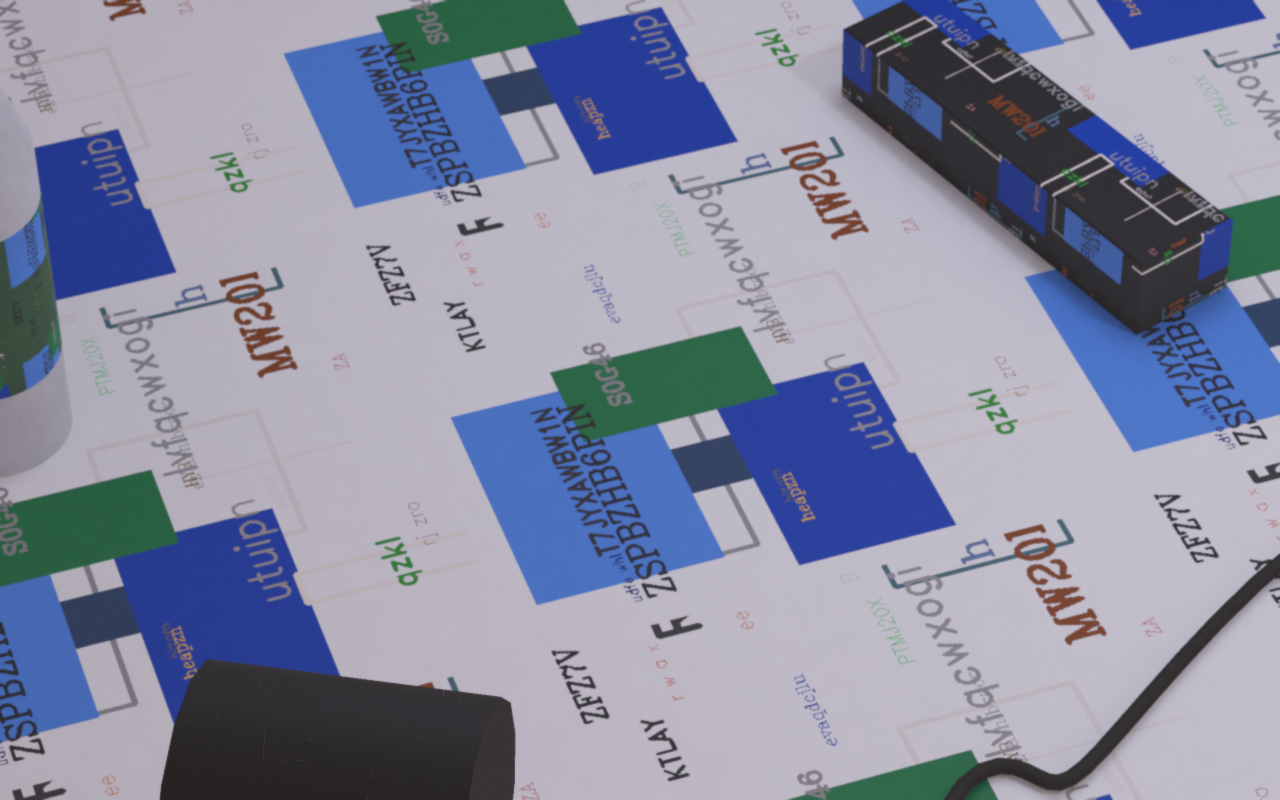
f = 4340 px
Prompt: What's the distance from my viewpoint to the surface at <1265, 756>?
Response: around 1.55 meters

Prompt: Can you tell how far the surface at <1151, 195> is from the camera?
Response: around 1.72 meters

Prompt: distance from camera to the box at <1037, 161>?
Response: around 1.74 meters

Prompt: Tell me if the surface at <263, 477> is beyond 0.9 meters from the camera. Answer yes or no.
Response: yes

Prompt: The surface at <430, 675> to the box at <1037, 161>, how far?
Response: around 0.34 meters

